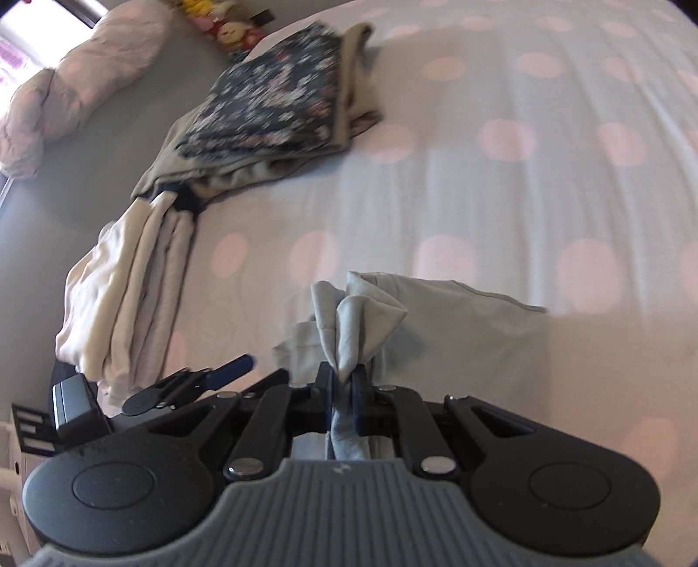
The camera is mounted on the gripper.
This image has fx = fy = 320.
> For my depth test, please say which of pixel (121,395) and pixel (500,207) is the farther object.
pixel (121,395)
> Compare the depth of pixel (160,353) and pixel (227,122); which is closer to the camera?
pixel (227,122)
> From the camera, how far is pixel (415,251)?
317 mm
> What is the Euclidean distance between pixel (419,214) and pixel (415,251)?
42 mm
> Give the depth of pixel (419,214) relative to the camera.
327 mm
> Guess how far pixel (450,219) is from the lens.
310 mm
